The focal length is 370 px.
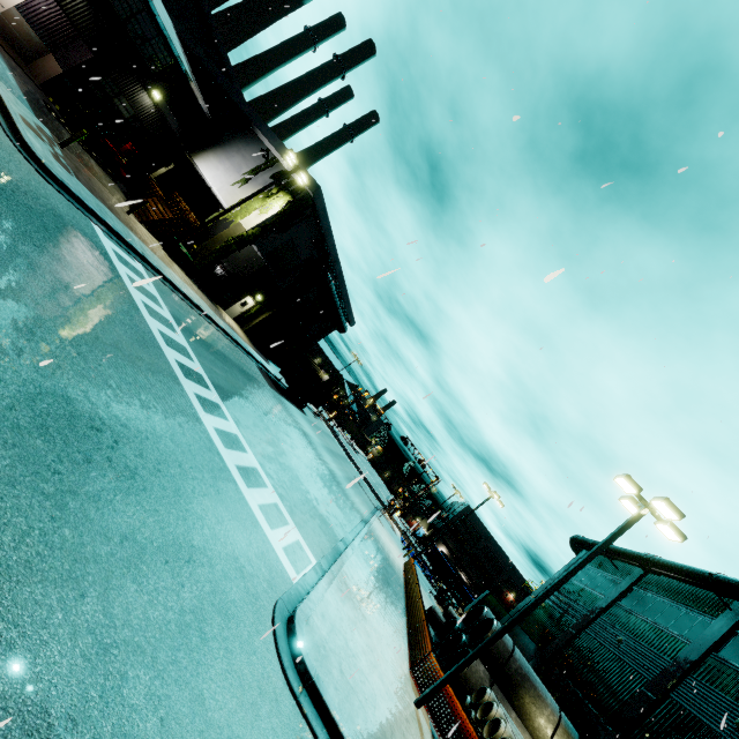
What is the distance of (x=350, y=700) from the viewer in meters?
7.71

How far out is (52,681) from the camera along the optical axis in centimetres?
340

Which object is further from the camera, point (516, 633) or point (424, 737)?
point (516, 633)

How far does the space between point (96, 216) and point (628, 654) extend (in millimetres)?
33419

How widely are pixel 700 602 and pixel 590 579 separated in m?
10.1

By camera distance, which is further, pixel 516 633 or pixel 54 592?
pixel 516 633

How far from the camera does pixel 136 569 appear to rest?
514 centimetres

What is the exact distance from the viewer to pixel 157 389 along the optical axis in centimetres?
957

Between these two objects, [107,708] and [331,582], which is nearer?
[107,708]

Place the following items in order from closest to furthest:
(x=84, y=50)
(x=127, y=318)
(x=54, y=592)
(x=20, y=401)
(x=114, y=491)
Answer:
(x=54, y=592), (x=20, y=401), (x=114, y=491), (x=127, y=318), (x=84, y=50)

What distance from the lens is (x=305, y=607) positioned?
8516 mm

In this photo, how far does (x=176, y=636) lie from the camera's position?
502 centimetres

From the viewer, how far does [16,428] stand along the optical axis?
482cm

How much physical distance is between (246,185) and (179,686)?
28.5 m

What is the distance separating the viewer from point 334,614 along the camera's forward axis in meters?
9.92

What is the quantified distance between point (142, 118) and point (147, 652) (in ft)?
102

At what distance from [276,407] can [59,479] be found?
20634mm

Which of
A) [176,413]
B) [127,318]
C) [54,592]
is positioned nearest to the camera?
[54,592]

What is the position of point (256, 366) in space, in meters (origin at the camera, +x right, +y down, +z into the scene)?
(-8.97, -0.23, 29.44)

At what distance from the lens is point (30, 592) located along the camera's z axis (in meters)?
3.72

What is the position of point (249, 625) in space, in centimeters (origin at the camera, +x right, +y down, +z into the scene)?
(-217, 464, 670)

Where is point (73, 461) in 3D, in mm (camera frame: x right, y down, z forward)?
(-4296, 1331, 5359)

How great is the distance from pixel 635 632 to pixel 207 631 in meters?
26.4
